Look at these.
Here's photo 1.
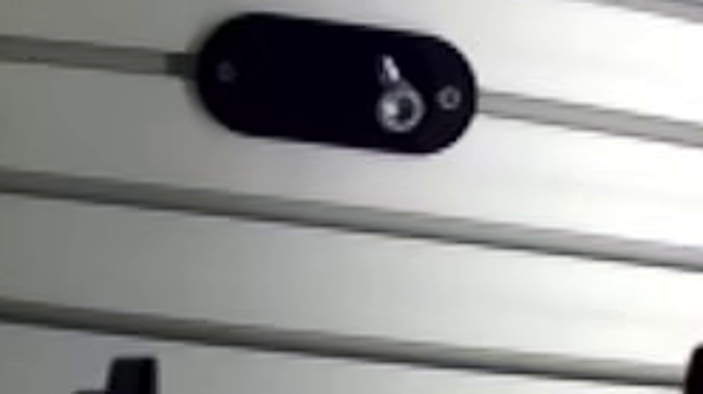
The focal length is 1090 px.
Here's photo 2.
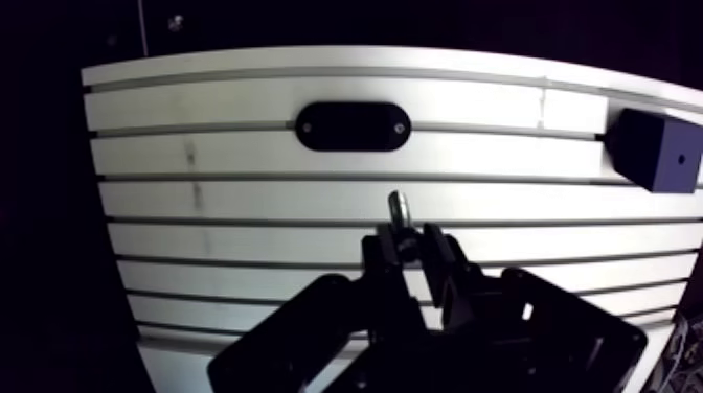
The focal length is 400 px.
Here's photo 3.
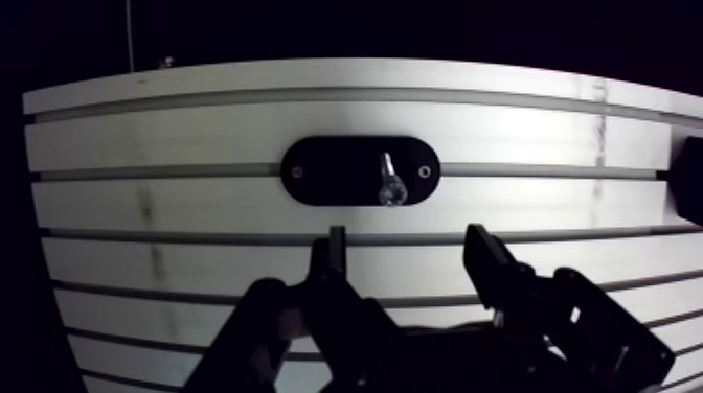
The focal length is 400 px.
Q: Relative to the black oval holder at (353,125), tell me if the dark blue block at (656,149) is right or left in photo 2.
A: Right.
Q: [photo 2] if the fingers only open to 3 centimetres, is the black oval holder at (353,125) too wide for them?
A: Yes.
